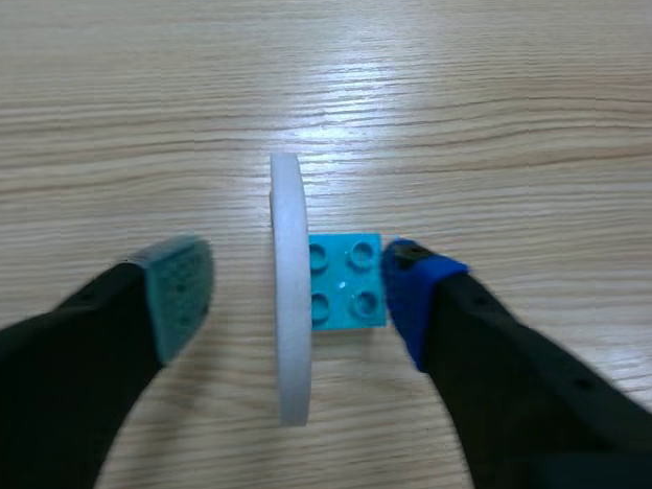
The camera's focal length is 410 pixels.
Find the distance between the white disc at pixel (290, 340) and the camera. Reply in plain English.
The distance between the lens and the white disc at pixel (290, 340) is 3.4 in.
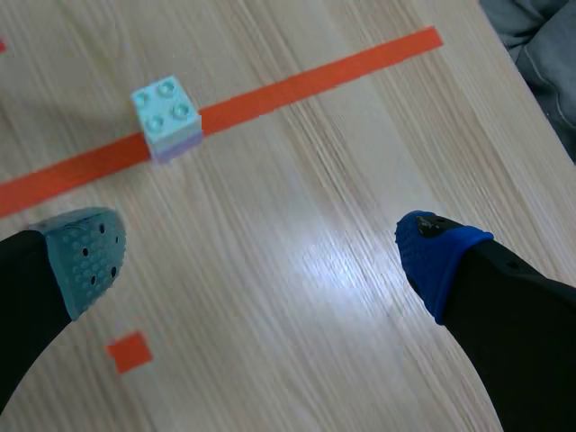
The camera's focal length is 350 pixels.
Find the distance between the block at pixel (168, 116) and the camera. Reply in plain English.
The distance between the lens and the block at pixel (168, 116) is 8.0 in.
